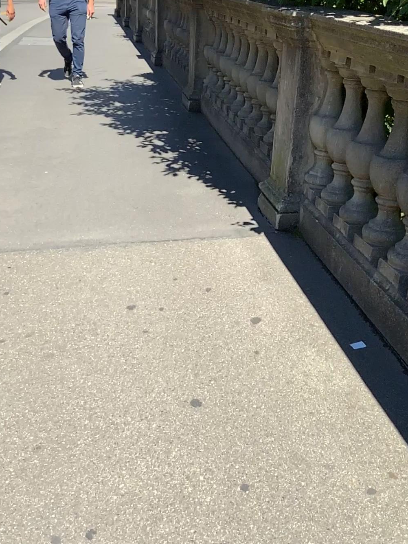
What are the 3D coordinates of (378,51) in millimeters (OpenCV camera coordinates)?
(613, -776, 2295)

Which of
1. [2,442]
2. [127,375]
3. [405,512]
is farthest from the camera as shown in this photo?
[127,375]

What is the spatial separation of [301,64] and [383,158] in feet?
3.22

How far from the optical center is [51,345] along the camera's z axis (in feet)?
7.77

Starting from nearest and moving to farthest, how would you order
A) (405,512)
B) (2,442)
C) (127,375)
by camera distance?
1. (405,512)
2. (2,442)
3. (127,375)

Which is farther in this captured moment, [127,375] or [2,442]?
[127,375]

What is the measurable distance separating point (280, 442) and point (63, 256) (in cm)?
161

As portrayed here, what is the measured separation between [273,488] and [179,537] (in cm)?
30

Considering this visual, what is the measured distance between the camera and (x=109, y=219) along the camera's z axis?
11.6 ft

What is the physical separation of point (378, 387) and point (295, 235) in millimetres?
1305

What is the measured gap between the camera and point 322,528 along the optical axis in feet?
5.23

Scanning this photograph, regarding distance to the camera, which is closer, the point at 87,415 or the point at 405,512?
the point at 405,512

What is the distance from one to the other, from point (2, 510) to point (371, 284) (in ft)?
5.04

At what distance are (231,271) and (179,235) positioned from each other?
1.63ft

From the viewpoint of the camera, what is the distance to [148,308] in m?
2.64

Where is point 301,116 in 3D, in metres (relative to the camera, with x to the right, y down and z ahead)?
(0.49, -0.78, 3.27)

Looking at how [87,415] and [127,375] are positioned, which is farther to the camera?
[127,375]

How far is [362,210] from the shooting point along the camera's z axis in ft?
9.10

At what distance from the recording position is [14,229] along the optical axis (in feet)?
11.3

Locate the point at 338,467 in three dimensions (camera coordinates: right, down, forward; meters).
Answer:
(0.37, 0.54, 1.80)

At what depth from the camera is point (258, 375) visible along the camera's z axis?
2217 mm

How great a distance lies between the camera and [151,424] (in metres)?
1.96

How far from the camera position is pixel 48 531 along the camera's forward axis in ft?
5.20
